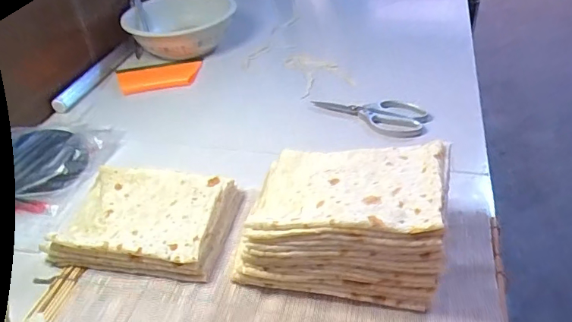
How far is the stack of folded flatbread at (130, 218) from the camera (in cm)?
61.2
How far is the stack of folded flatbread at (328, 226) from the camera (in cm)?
54.3
